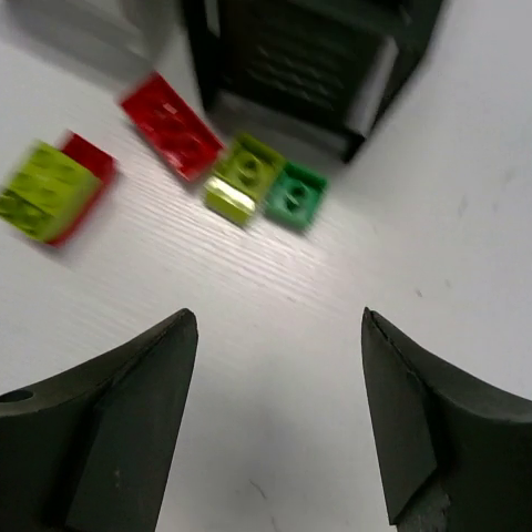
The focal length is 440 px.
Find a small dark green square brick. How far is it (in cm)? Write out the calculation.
Pixel: (299, 188)
Edge pixels: (272, 186), (319, 207)
Apparent size = sqrt((319 - 272)**2 + (207 - 186)**2) = 51 px
Real size ~ 3.2 cm
Depth = focal length * real size / apparent size = 440 * 3.2 / 51 = 27.6 cm
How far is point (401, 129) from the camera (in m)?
0.30
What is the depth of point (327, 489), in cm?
27.3
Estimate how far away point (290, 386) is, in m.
0.28
